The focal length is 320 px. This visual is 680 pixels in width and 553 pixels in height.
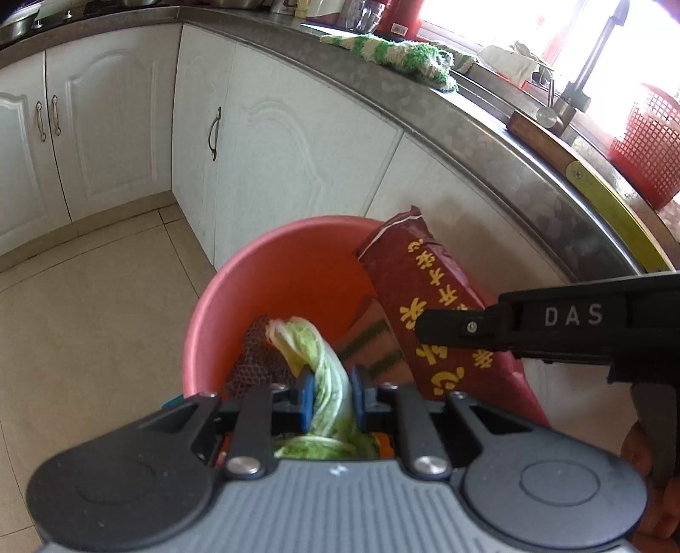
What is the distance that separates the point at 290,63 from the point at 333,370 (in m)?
0.376

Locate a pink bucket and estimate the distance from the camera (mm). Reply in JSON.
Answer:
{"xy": [255, 272], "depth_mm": 179}

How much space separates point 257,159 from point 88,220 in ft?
2.504

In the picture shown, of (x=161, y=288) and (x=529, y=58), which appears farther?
(x=161, y=288)

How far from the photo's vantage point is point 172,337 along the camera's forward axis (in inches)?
28.13

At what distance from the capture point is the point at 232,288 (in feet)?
0.524

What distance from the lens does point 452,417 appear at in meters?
0.083

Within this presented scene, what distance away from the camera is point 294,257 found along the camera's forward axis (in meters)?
0.202

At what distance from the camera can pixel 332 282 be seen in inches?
9.42

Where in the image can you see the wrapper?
(421, 294)

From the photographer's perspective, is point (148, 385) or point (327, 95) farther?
point (148, 385)

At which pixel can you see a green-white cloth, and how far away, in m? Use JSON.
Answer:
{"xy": [400, 60], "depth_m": 0.198}

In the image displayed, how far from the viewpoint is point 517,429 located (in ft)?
0.236

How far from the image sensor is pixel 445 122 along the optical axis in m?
0.203

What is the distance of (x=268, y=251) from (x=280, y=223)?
30.9 cm

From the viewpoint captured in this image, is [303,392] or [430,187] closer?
[303,392]

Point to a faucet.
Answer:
[591,68]

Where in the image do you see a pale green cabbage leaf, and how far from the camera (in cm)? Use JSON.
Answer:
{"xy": [323, 362], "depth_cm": 12.7}

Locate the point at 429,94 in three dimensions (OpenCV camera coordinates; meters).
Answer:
(0.071, -0.156, 0.203)

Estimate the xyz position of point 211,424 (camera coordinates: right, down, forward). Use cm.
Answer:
(-3.6, 3.7, 7.9)

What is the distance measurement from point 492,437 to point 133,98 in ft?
3.190

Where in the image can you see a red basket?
(650, 145)

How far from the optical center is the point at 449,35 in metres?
0.629
